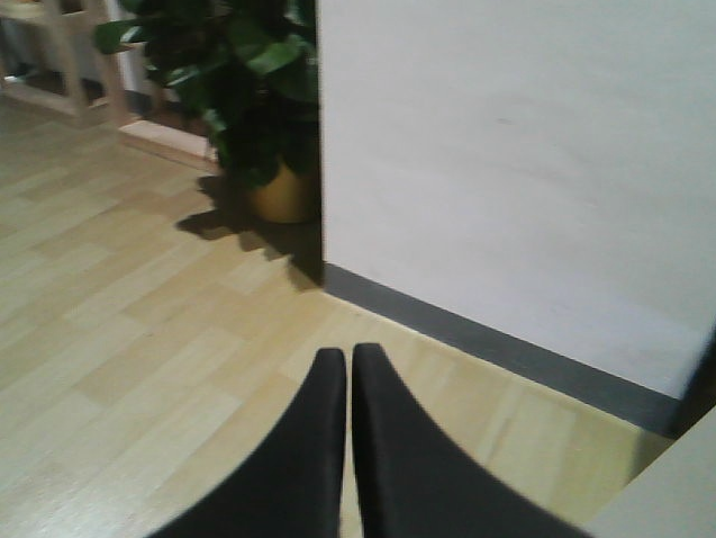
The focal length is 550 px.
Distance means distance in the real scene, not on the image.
[request] How far apart, point to point, are pixel (x=259, y=375) and pixel (x=471, y=491)?
[reply] The vector from pixel (x=259, y=375) to pixel (x=471, y=491) has a length of 53.9 in.
[request] Distance, pixel (x=506, y=88) to pixel (x=697, y=349)?
[reply] The 3D distance between pixel (x=506, y=88) and pixel (x=697, y=349) comes to 25.3 in.
[request] Along the camera's viewing axis, how much farther is pixel (x=697, y=349) than pixel (x=471, y=491)?
[reply] The extra depth of pixel (x=697, y=349) over pixel (x=471, y=491) is 42.1 in.
[request] Which is at a greater distance from the camera, pixel (x=259, y=375) or pixel (x=506, y=88)?
[reply] Of pixel (x=259, y=375) and pixel (x=506, y=88), the camera is farther from pixel (x=259, y=375).
[request] Does the camera see pixel (x=132, y=36) at a greater distance than pixel (x=207, y=457)?
[reply] Yes.
[request] how far between pixel (x=132, y=36) and pixel (x=207, y=457)
[reply] The 3D distance between pixel (x=132, y=36) and pixel (x=207, y=457) comes to 42.6 in.
[request] At what distance from the camera does pixel (x=434, y=485) appear?
[reply] The z-distance from the camera to pixel (x=434, y=485) is 2.8 in.
